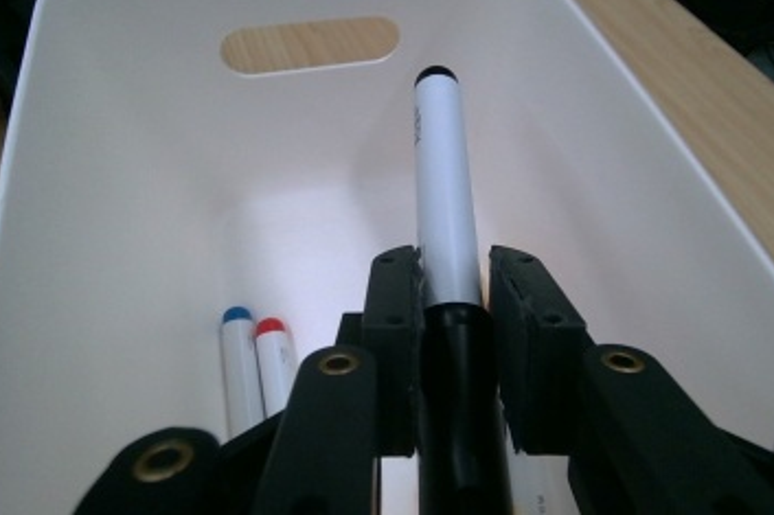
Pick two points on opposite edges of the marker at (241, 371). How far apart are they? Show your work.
Physical span: about 1.6 cm
Edges: (223, 373), (258, 370)
Span in the image = sqrt((258 - 223)^2 + (373 - 370)^2) = 35 px
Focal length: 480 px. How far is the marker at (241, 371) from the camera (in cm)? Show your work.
Depth = focal length * physical span / span in the image = 480 * 1.6 / 35 = 21.9 cm
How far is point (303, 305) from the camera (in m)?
0.260
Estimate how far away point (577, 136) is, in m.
0.189
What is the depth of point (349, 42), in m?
0.383
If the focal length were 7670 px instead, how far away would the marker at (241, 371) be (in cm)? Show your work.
Depth = focal length * physical span / span in the image = 7670 * 1.6 / 35 = 350.6 cm
